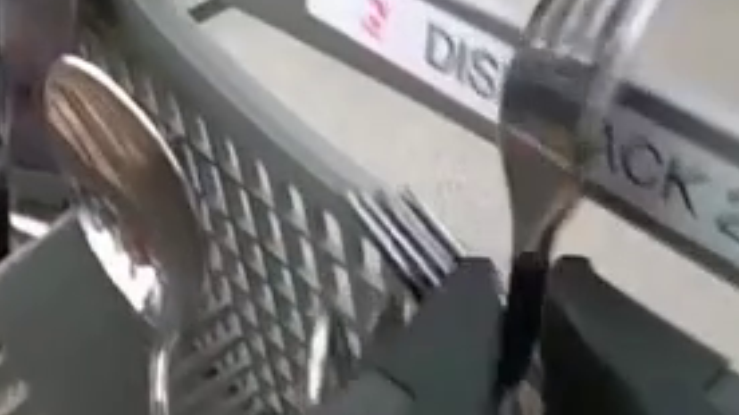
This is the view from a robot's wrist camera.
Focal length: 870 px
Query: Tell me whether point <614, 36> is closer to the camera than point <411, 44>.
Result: yes
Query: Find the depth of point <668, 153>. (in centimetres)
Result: roughly 9.6 cm
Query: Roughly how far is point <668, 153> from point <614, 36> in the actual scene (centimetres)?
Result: roughly 1.6 cm
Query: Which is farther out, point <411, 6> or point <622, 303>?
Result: point <411, 6>
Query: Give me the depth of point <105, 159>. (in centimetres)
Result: roughly 18.0 cm
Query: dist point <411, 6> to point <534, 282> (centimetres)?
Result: roughly 4.2 cm
